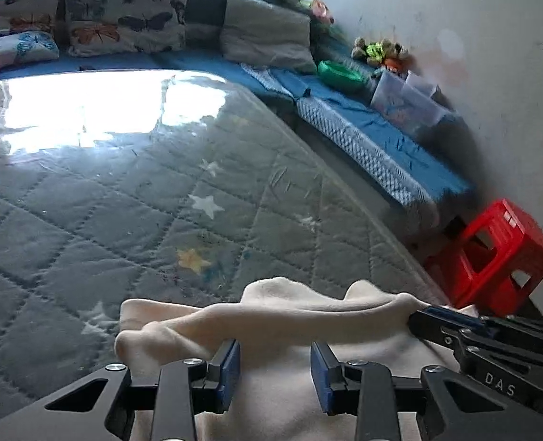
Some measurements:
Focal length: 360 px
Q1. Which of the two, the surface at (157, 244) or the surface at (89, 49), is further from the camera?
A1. The surface at (89, 49).

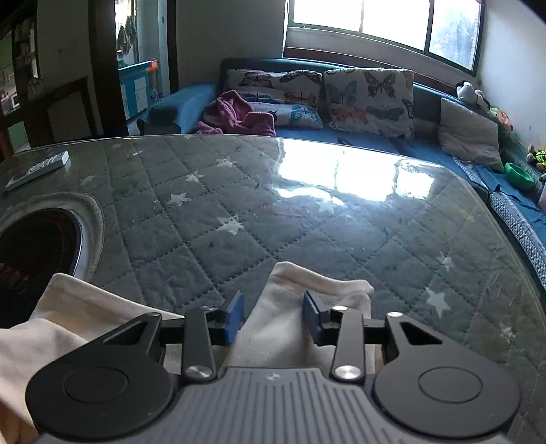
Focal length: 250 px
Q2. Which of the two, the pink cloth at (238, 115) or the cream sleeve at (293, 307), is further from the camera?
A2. The pink cloth.

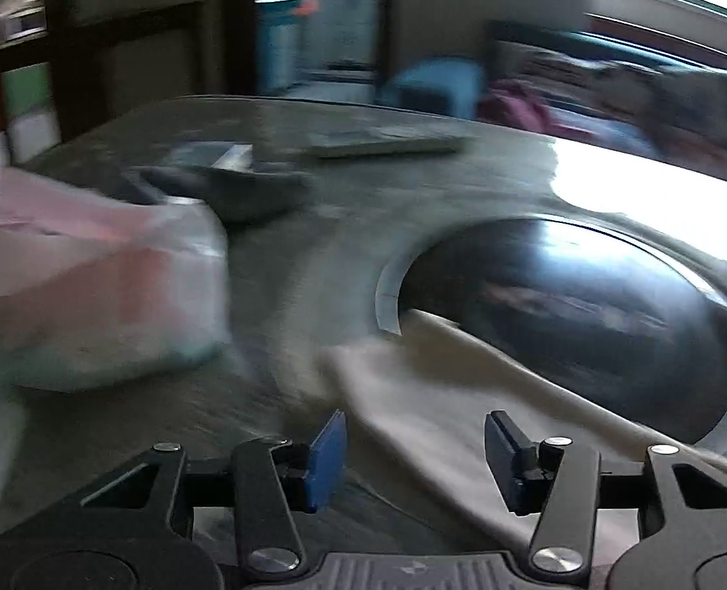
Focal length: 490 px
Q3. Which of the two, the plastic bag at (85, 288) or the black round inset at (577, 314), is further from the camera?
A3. The black round inset.

